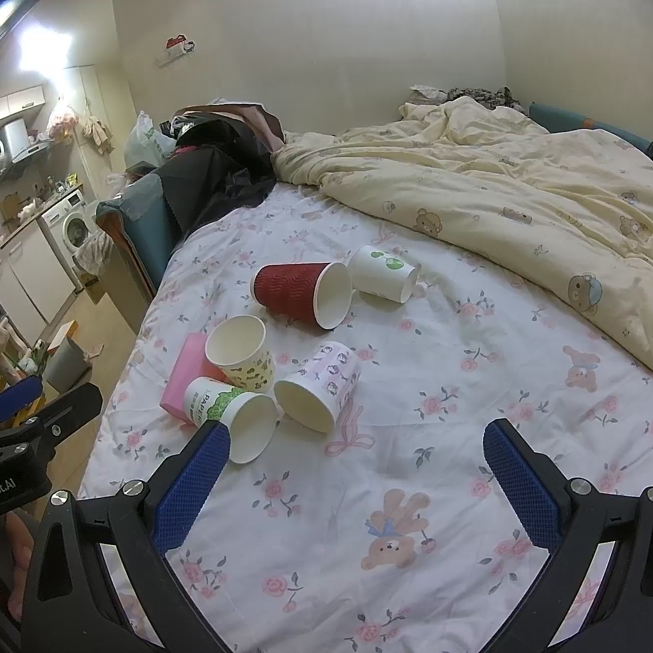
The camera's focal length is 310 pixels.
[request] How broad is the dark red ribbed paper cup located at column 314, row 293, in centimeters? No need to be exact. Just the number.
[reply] 7
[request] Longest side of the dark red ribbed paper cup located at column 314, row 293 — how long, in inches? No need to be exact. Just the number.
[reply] 5
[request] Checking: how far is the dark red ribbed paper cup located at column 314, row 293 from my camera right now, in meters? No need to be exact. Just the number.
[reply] 0.36
